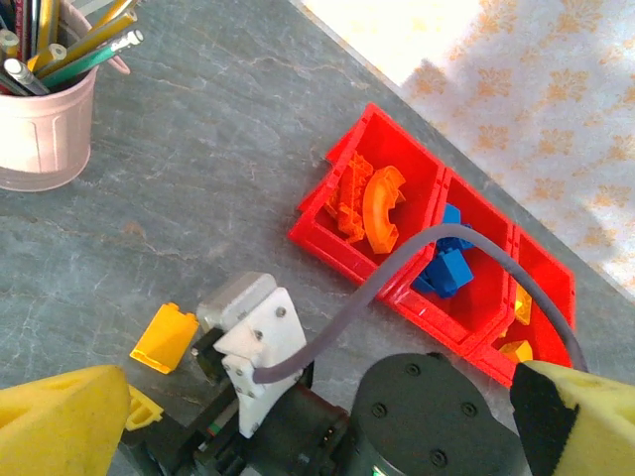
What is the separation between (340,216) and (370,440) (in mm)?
282

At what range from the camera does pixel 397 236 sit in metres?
0.428

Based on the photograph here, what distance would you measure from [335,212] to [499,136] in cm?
37.4

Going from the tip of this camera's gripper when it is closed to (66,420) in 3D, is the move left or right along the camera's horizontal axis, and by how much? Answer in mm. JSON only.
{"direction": "left", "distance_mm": 48}

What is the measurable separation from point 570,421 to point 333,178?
12.12 inches

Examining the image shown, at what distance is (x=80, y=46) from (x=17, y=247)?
0.157 m

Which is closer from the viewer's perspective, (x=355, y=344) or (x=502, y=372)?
(x=355, y=344)

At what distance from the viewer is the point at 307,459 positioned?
194mm

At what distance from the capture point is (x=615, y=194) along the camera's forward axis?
639 mm

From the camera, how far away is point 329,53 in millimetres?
570

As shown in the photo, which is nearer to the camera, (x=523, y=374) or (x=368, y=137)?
(x=523, y=374)

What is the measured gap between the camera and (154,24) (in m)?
0.429

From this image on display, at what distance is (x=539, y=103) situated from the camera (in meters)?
0.579

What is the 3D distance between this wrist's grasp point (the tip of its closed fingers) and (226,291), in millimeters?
126

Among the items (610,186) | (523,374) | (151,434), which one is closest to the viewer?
(523,374)

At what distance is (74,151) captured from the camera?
296 mm

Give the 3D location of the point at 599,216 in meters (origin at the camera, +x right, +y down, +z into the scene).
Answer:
(0.503, -0.039, 0.677)

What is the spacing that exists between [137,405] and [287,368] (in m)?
0.115

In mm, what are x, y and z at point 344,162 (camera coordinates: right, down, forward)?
(31, -75, 381)

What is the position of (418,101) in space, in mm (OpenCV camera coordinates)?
(174, -226, 639)

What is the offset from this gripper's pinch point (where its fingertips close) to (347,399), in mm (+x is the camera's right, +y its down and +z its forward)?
(32, 119, 279)

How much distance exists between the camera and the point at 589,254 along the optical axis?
0.732 metres

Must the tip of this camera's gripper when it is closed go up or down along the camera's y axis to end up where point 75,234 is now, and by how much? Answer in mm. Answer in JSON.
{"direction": "up", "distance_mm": 38}

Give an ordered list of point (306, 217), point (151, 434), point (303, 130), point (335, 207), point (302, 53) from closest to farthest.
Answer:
point (151, 434) < point (306, 217) < point (335, 207) < point (303, 130) < point (302, 53)

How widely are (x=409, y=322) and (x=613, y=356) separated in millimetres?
444

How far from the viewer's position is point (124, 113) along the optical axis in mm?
370

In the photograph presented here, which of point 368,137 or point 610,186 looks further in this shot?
point 610,186
